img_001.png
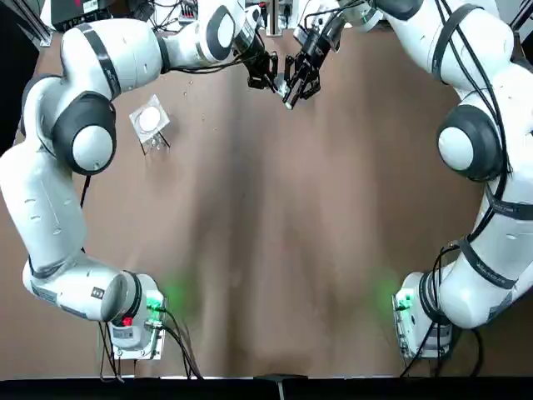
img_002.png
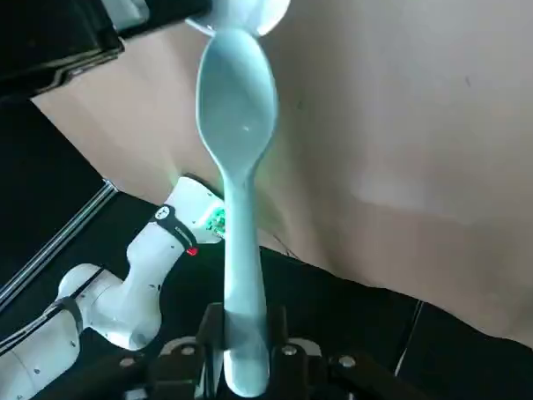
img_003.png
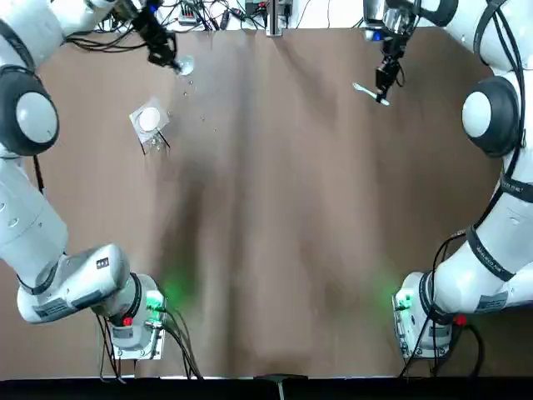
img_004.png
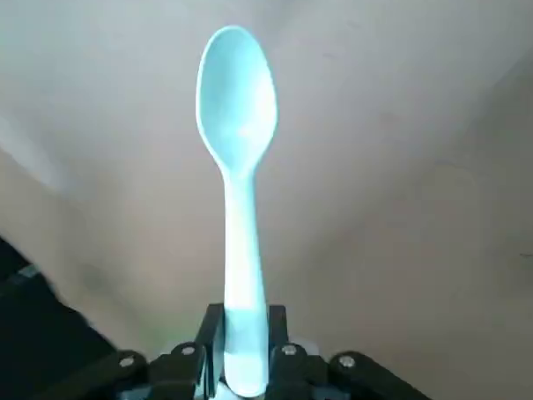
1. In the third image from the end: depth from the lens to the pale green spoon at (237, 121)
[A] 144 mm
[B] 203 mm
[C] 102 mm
A
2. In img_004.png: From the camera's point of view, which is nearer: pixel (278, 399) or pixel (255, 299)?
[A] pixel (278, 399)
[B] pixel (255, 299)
A
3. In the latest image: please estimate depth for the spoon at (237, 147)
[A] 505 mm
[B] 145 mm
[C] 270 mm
B
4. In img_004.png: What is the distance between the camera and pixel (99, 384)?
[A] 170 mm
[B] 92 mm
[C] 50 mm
B
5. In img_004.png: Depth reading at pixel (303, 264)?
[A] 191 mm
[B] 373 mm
B
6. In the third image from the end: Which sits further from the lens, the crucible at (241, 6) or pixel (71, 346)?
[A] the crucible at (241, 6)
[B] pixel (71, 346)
B
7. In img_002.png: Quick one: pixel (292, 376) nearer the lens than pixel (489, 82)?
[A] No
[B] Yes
B
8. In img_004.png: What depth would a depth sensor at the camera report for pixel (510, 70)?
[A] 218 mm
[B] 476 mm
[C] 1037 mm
A
